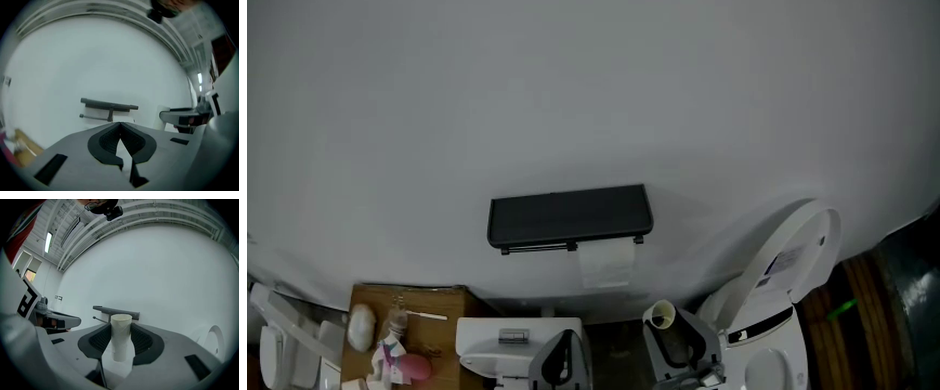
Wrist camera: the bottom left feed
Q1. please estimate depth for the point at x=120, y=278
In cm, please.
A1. 47.0 cm

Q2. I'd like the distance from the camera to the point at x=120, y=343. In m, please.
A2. 0.096 m

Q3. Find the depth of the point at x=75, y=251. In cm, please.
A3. 136.6 cm

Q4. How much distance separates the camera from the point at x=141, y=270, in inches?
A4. 16.2 in

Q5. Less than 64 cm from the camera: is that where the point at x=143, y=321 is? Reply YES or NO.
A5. YES

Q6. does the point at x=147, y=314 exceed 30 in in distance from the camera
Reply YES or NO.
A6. NO

